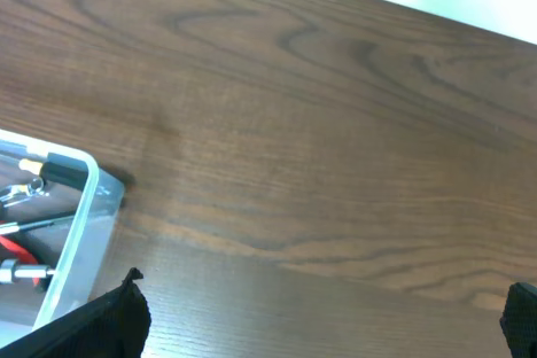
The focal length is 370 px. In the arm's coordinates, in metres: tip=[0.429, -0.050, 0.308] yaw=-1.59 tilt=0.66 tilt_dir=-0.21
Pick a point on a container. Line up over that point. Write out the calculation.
Container: pixel (16, 309)
Where the gripper would land: (281, 271)
Gap right in the picture ≈ -0.259 m
Gap up in the picture ≈ -0.037 m
Picture right, in the arm's axes = (cos(yaw), sin(yaw)) = (cos(-1.59), sin(-1.59)) = (-0.019, -1.000)
Picture up, in the arm's axes = (-sin(yaw), cos(yaw)) = (1.000, -0.019)
Move = gap right × picture right + gap up × picture up = -0.259 × (-0.019, -1.000) + (-0.037) × (1.000, -0.019) = (-0.032, 0.260) m
Goal = tip + move = (0.429, -0.050) + (-0.032, 0.260) = (0.397, 0.210) m
Distance to move = √((-0.032)² + 0.260²) = 0.262 m
Already lined up (within 0.02 m)? 0.262 ≥ 0.02, so no
